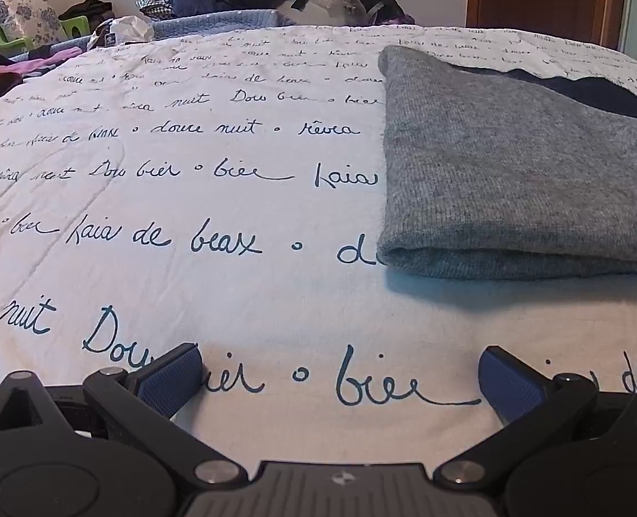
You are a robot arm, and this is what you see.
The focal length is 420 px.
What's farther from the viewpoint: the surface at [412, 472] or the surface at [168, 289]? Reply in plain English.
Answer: the surface at [168, 289]
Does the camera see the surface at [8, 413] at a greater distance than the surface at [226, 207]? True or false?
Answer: False
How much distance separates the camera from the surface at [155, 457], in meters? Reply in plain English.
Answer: Roughly 0.065 metres.
